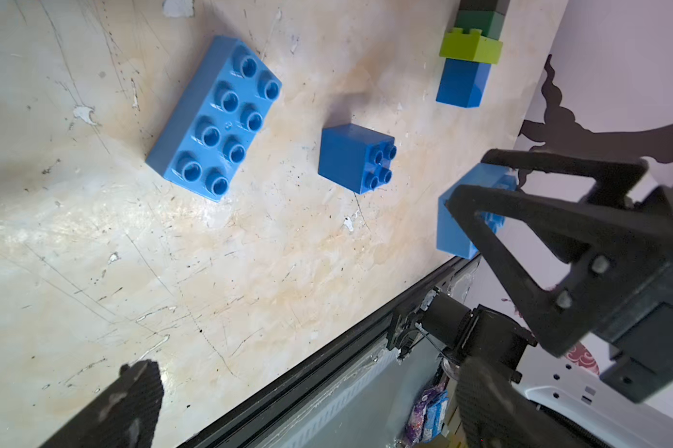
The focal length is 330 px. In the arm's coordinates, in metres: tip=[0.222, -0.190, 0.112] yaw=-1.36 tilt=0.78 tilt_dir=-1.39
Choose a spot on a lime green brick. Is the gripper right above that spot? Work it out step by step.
Lime green brick: pixel (464, 45)
Going straight down, the gripper lands at: (158, 231)
Offset right in the image ≈ 0.271 m
Offset up in the image ≈ 0.065 m
Image right, in the arm's axes = (cos(yaw), sin(yaw)) = (cos(-1.36), sin(-1.36)) = (0.209, -0.978)
Image up, in the arm's axes = (-sin(yaw), cos(yaw)) = (0.978, 0.209)
Move = offset right * image right + offset up * image up = 0.271 * (0.209, -0.978) + 0.065 * (0.978, 0.209) = (0.120, -0.251) m
Target = tip + move = (0.222, -0.190) + (0.120, -0.251) = (0.342, -0.441) m
Length of the move = sqrt(0.120^2 + (-0.251)^2) = 0.278 m
Lined up (within 0.02 m)? 0.278 >= 0.02, so no
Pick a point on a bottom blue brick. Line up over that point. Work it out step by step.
Bottom blue brick: pixel (464, 76)
Going straight down, the gripper lands at: (158, 231)
Offset right in the image ≈ 0.284 m
Offset up in the image ≈ 0.040 m
Image right, in the arm's axes = (cos(yaw), sin(yaw)) = (cos(-1.36), sin(-1.36)) = (0.209, -0.978)
Image up, in the arm's axes = (-sin(yaw), cos(yaw)) = (0.978, 0.209)
Move = offset right * image right + offset up * image up = 0.284 * (0.209, -0.978) + 0.040 * (0.978, 0.209) = (0.098, -0.269) m
Target = tip + move = (0.222, -0.190) + (0.098, -0.269) = (0.320, -0.459) m
Length of the move = sqrt(0.098^2 + (-0.269)^2) = 0.286 m
Lined up before the move (within 0.02 m)? 0.286 >= 0.02, so no
